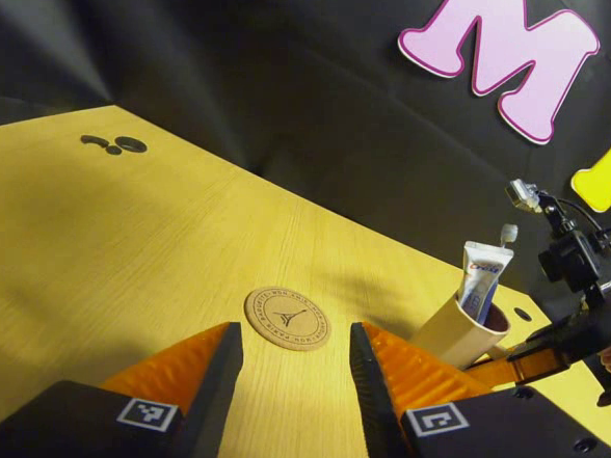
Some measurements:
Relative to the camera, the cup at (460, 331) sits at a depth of 0.30m.
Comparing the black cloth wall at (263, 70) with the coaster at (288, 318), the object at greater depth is the black cloth wall.
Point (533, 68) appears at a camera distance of 0.42m.
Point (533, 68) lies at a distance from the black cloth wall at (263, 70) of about 0.48m.
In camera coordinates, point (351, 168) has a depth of 0.58m.
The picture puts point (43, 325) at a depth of 0.16m.
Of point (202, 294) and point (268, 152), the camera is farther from point (268, 152).
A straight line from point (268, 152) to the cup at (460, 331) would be 0.45m long.
